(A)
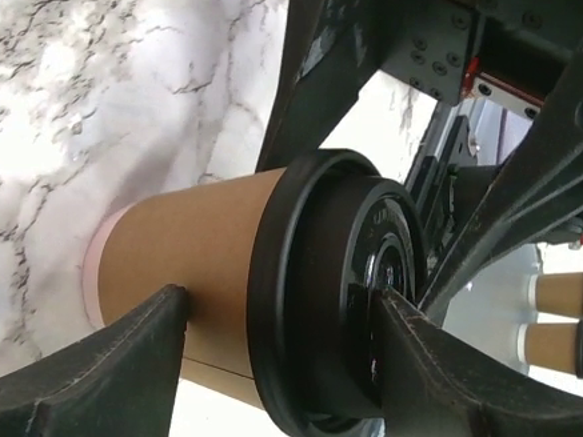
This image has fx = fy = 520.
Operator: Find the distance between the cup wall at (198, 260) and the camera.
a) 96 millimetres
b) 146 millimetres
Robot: b) 146 millimetres
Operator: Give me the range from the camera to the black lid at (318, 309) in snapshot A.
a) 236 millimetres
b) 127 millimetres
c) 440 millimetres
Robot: b) 127 millimetres
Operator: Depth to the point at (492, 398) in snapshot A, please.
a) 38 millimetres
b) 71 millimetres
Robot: b) 71 millimetres
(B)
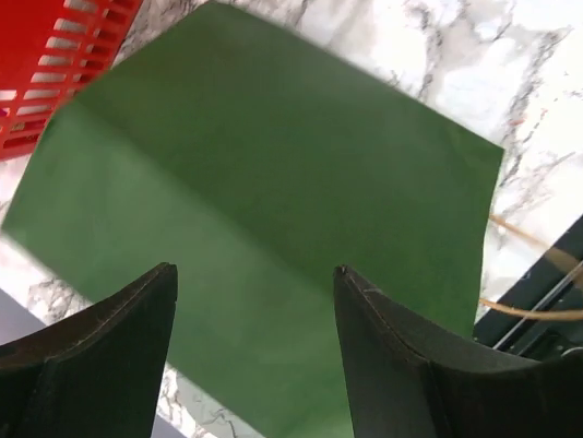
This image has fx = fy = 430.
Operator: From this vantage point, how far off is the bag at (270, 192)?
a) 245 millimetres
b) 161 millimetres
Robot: a) 245 millimetres
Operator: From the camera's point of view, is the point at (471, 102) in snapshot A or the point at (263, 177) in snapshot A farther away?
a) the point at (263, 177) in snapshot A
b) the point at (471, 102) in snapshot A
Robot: b) the point at (471, 102) in snapshot A
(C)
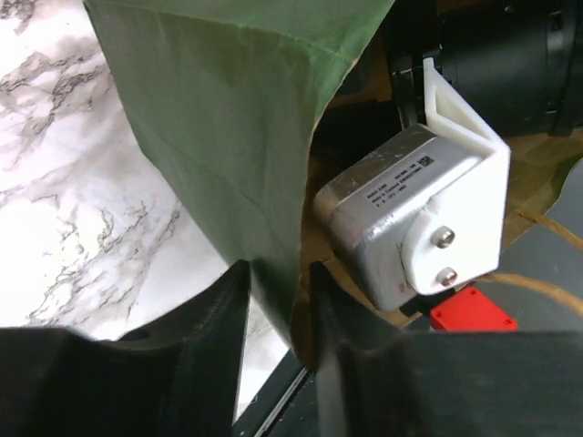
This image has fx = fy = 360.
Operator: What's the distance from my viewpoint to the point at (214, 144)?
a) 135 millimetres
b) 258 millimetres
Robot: a) 135 millimetres
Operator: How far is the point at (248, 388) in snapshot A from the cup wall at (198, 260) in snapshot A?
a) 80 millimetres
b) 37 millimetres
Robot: b) 37 millimetres
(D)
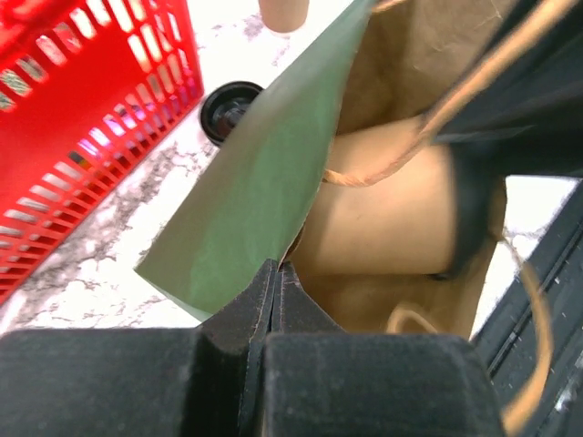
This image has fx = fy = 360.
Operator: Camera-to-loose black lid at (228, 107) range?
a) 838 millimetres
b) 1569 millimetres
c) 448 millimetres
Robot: c) 448 millimetres
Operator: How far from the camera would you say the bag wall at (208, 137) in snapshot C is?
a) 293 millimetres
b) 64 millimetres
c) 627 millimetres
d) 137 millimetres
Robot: d) 137 millimetres
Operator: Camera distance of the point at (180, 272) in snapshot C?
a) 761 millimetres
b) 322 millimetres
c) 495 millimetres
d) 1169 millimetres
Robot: b) 322 millimetres
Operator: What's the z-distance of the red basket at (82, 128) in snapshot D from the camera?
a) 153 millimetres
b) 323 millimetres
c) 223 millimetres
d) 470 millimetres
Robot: b) 323 millimetres
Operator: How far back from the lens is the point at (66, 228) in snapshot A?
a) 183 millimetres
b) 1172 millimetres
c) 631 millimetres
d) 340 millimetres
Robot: a) 183 millimetres
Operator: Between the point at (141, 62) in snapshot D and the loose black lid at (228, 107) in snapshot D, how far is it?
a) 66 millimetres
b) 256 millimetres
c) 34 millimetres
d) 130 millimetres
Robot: d) 130 millimetres
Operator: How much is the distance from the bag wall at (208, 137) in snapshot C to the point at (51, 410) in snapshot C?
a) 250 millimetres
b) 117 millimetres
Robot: b) 117 millimetres
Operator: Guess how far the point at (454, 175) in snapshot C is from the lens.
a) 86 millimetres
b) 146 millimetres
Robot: a) 86 millimetres
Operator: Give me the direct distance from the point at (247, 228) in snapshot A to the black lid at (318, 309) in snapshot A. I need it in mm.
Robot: 29 millimetres
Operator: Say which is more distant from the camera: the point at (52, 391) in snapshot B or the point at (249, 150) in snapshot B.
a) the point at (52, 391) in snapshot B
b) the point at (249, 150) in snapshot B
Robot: b) the point at (249, 150) in snapshot B
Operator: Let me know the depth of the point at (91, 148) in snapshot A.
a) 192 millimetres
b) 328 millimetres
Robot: a) 192 millimetres
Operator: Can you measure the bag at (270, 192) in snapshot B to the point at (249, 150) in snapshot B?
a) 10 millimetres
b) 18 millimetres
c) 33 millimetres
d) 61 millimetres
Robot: c) 33 millimetres
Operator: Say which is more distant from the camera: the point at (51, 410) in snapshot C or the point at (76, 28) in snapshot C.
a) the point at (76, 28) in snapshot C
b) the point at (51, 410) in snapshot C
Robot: a) the point at (76, 28) in snapshot C
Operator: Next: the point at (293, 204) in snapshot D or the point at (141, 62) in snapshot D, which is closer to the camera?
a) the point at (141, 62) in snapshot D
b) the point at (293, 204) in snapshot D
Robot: b) the point at (293, 204) in snapshot D
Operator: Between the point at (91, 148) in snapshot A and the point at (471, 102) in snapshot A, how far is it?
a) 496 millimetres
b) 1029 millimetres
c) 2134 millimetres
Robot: a) 496 millimetres
